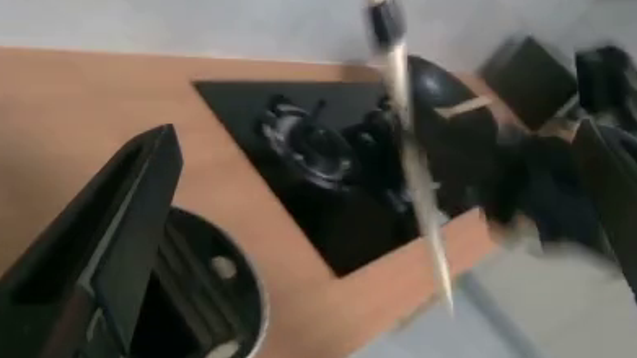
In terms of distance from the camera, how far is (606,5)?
1.985 m

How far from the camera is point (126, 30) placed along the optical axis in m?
0.844

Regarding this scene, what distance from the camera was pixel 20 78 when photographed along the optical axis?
0.664 meters

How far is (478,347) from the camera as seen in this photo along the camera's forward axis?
2198mm

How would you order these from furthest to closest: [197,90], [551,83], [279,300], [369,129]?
1. [551,83]
2. [369,129]
3. [197,90]
4. [279,300]

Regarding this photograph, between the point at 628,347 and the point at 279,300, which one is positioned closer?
the point at 279,300

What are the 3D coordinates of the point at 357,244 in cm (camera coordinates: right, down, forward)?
(6.3, 10.5, 84.5)

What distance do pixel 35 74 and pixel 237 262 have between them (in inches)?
18.15

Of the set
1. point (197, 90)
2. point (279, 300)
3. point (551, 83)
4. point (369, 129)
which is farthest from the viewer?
point (551, 83)

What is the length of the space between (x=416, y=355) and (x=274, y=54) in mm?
1364

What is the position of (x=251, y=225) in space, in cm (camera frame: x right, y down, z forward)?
(-9.1, 6.3, 73.2)

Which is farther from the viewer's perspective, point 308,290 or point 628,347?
point 628,347

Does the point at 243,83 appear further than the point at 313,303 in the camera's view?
Yes

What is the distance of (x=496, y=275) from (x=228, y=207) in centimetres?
178.5

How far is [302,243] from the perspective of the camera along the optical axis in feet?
2.521

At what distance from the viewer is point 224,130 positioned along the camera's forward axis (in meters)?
0.842

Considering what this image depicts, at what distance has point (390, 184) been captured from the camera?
103.6 cm

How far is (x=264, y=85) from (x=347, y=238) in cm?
35.6

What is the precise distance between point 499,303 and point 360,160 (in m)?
1.533

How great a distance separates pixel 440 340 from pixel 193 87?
1609 mm

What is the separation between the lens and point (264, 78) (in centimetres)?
103.7

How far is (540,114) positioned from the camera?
1767 millimetres

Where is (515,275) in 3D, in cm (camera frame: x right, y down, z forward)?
(82.0, 40.3, 217.6)
